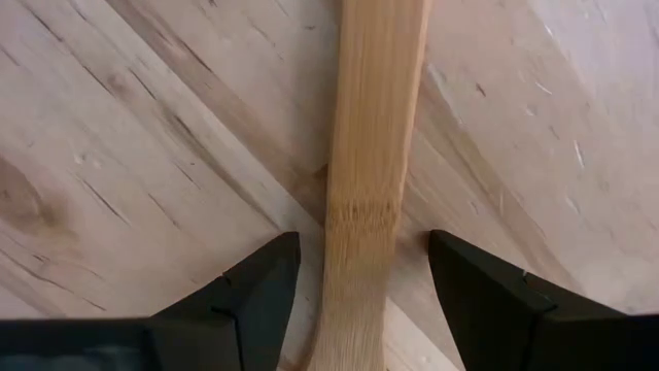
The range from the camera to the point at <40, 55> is 3.6 in.
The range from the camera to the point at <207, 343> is 1.9 in.
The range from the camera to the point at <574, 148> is 3.9 in.
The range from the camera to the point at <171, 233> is 4.1 in.
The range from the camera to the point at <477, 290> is 3.0 in.
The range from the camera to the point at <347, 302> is 4.0 in.
